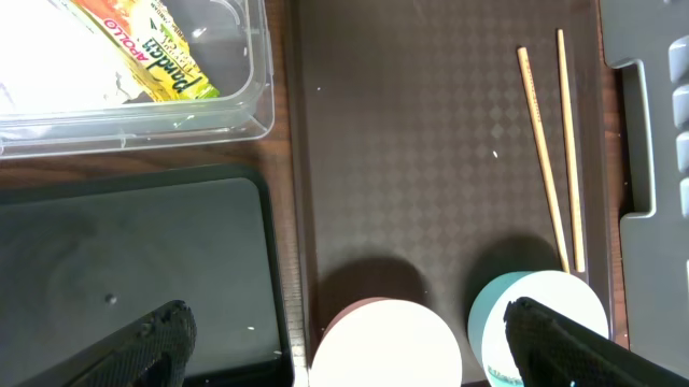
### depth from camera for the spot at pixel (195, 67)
around 26.4cm

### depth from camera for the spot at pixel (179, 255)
around 28.0cm

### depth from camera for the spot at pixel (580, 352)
around 6.7cm

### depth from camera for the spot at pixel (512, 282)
around 29.1cm

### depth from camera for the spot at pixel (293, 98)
around 29.8cm

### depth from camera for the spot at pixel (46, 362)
around 26.2cm

